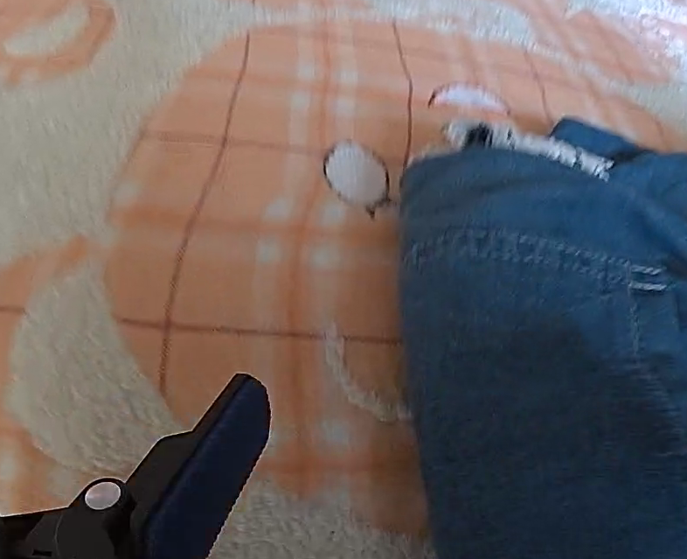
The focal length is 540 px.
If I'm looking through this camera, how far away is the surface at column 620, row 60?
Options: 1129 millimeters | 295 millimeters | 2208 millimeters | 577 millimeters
295 millimeters
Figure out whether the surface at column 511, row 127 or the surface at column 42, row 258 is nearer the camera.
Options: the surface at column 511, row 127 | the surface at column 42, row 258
the surface at column 42, row 258
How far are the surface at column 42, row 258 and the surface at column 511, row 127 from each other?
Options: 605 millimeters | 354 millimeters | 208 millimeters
208 millimeters
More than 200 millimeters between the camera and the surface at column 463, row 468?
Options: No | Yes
No
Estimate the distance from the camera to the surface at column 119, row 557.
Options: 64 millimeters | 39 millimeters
64 millimeters
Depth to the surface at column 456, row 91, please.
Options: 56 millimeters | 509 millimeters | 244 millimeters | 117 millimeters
244 millimeters
